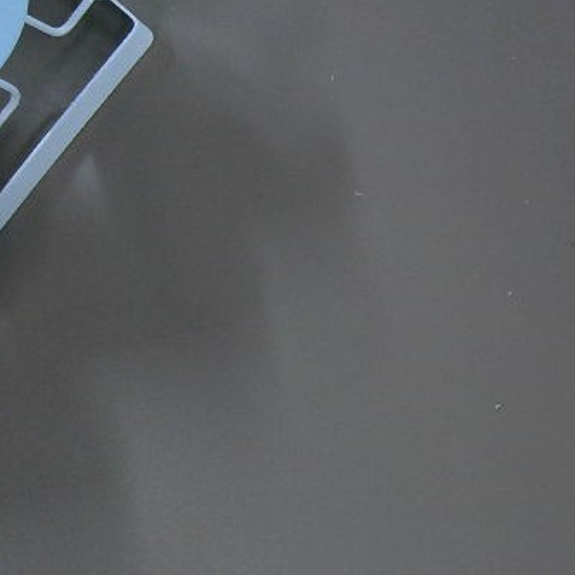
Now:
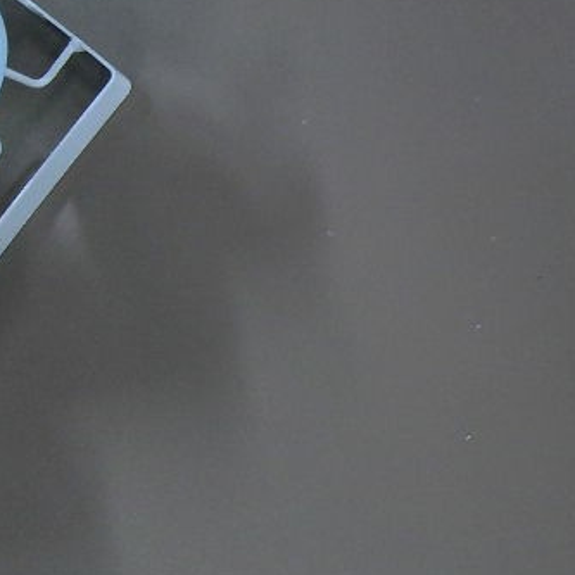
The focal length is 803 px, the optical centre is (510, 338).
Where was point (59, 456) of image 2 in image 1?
[75, 419]
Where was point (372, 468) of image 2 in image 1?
[398, 438]
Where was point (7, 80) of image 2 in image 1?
[27, 27]
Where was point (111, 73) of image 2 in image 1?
[133, 23]
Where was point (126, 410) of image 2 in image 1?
[145, 372]
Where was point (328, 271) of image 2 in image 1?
[356, 234]
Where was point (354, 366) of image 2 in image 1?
[382, 332]
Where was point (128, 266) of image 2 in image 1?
[149, 224]
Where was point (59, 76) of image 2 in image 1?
[80, 25]
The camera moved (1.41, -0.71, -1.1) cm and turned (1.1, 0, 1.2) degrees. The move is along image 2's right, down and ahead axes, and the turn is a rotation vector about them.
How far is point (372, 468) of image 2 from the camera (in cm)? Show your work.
In image 1: (398, 438)
Lens distortion: small
Without the rotation = (398, 438) rotated by (-1.1, 0, -1.2) degrees = (400, 456)
Shift in x = 400 - 372 = 28 px
Pixels from centre = 400 - 510 = -110 px
Depth = (focal length * move right - pixels from centre * move ahead) / shift = (803 * 1.41 - (-110) * (-1.1)) / 28 = (1132.23 - 121) / 28 = 1011.23 / 28 = 36.1 cm
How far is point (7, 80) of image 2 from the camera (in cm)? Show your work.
In image 1: (27, 27)
Lens distortion: small
Without the rotation = (27, 27) rotated by (-1.1, 0, -1.2) degrees = (24, 55)
Shift in y = 55 - 80 = -25 px
Pixels from centre = 55 - 338 = -283 px
Depth = (focal length * move down - pixels from centre * move ahead) / shift = (803 * (-0.71) - (-283) * (-1.1)) / (-25) = (-570.13 - 311.3) / (-25) = -881.43 / (-25) = 35.3 cm
